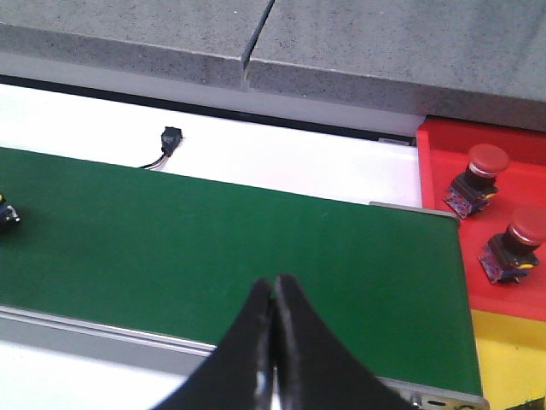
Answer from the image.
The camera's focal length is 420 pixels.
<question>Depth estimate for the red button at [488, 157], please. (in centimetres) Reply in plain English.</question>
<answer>The red button at [488, 157] sits 40.7 cm from the camera.</answer>
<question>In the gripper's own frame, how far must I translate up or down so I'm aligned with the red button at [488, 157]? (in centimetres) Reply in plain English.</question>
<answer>The up/down move of the end effector in its own frame that lines it up with the red button at [488, 157] is 3.8 cm down.</answer>
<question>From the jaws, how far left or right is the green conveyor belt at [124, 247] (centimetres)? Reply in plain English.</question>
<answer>The lateral move that lines the hand up with the green conveyor belt is 11.9 cm left.</answer>
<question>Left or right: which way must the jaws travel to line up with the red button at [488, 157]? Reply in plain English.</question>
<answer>Measured against the claw, the red button at [488, 157] lies right.</answer>
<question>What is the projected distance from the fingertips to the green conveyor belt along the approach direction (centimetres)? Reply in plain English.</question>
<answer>Moving straight along its axis, the tool tip reaches the level of the green conveyor belt after 19.7 cm.</answer>
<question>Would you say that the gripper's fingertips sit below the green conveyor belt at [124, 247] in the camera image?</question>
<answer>Yes.</answer>
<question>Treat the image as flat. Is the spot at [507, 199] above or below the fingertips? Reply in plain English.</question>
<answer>The spot at [507, 199] appears above the fingertips in the image.</answer>
